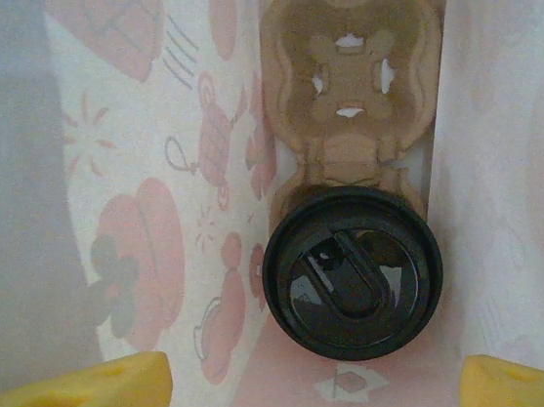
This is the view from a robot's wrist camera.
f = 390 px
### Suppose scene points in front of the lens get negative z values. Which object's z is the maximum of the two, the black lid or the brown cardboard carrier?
the black lid

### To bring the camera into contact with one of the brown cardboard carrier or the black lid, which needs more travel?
the brown cardboard carrier

